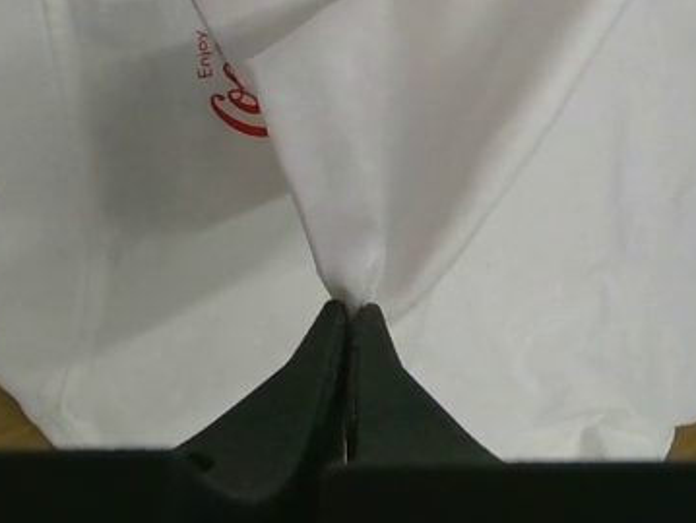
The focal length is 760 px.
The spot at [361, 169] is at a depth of 16 cm.
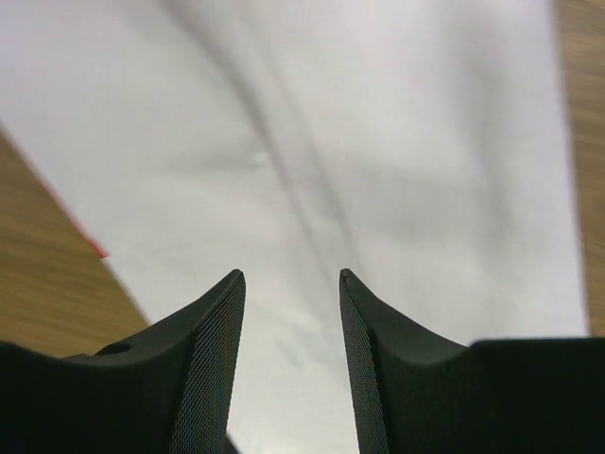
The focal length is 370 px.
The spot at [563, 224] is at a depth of 18 cm.
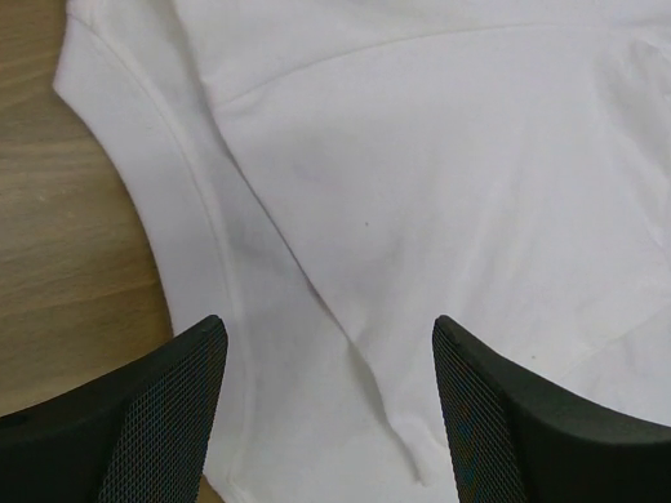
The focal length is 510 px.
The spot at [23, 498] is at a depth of 6 cm.
